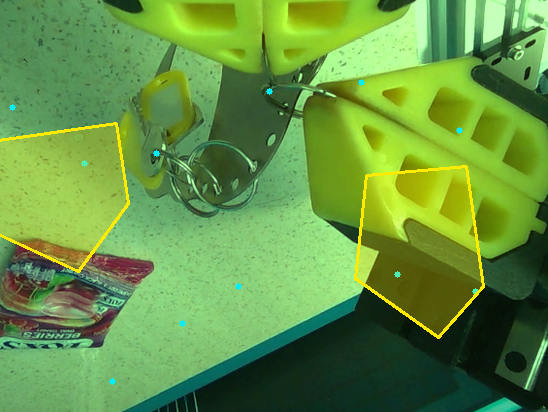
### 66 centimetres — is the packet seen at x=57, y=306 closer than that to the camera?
yes

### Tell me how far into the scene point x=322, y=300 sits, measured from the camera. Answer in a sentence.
I'd say 59.3 centimetres.

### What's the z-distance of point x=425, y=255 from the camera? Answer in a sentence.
The depth is 9.6 centimetres.

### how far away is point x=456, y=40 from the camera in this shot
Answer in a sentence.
The camera is 33.8 centimetres from point x=456, y=40.

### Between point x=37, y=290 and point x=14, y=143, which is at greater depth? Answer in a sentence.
Point x=37, y=290 sits farther back.

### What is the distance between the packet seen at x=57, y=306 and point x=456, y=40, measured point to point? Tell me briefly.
Best guess: 44.7 centimetres.

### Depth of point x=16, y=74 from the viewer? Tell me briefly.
24.0 centimetres, roughly.

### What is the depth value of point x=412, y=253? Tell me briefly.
Around 10.2 centimetres.

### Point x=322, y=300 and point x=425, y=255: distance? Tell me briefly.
About 51.5 centimetres, straight-line.

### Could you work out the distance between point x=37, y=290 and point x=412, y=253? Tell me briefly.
About 35.2 centimetres, straight-line.

